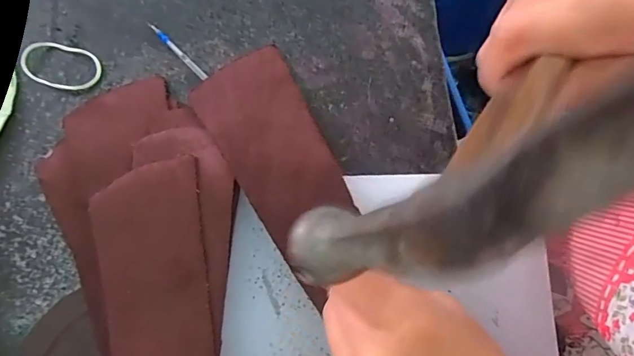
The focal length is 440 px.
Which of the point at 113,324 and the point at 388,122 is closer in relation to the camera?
the point at 113,324

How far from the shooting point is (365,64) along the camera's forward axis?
0.31 meters

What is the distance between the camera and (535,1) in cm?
17.9

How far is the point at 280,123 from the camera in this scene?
28.0cm

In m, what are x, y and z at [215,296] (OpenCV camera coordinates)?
(-0.059, 0.069, 0.255)

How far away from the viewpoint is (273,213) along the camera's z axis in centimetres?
25.7

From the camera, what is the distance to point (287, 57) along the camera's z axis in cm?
30.7

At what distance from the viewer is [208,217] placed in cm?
26.2

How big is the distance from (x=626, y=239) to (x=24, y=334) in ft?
1.14

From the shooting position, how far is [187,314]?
9.82 inches

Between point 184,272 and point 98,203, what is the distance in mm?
70

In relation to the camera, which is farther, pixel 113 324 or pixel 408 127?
pixel 408 127

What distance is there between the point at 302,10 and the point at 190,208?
0.16 meters

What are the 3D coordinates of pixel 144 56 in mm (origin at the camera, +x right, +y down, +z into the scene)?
(-121, -86, 309)

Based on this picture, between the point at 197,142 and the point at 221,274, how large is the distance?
84mm

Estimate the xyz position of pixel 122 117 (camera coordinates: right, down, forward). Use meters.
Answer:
(-0.130, -0.040, 0.293)

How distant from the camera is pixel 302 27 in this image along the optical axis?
31.3 centimetres

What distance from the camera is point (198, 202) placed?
0.866 feet

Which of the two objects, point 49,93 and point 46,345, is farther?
point 49,93

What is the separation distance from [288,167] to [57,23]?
203 millimetres

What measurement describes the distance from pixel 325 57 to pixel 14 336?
0.27m
